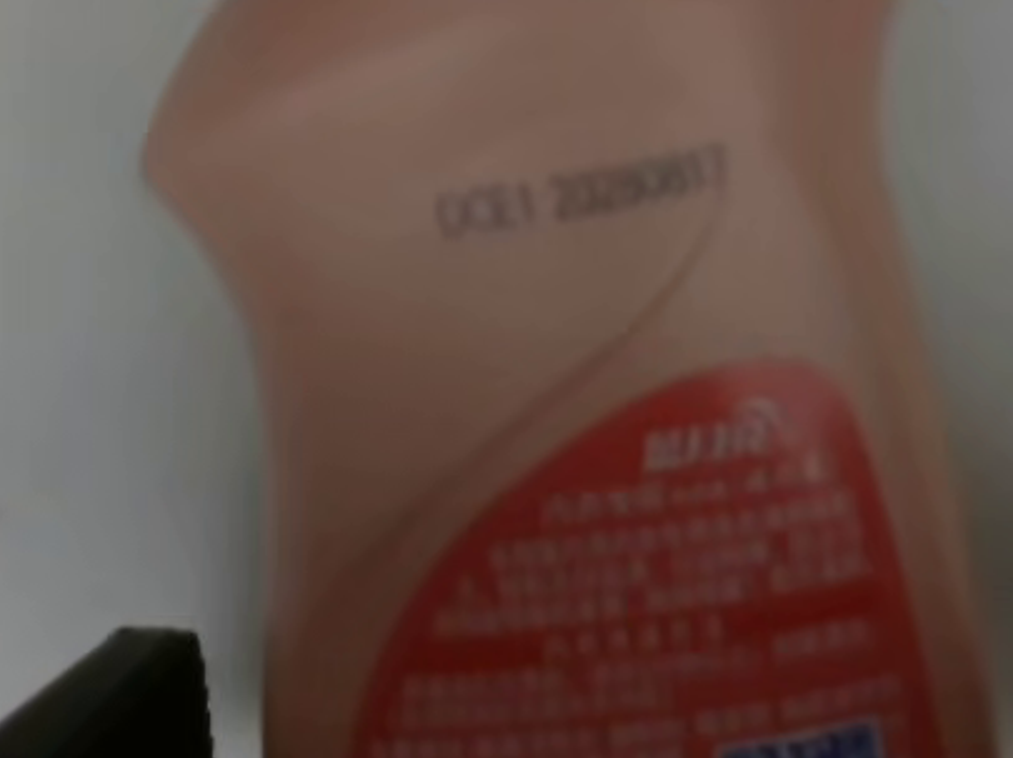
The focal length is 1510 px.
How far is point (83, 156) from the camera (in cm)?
12.2
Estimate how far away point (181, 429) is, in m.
0.13
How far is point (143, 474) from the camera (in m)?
0.13
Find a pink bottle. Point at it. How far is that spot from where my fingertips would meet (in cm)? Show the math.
Where the fingertips would meet: pixel (681, 673), depth ~ 12.4 cm
Pink bottle: pixel (514, 148), depth ~ 9.0 cm
Ahead = object depth - fingertip depth = 9.0 - 12.4 = -3.4 cm
Right of the fingertips ~ -1.1 cm
Down from the fingertips ~ -3.9 cm
Distance = sqrt(ahead**2 + right**2 + down**2) = sqrt((-3.4)**2 + (-1.1)**2 + (-3.9)**2) = 5.3 cm
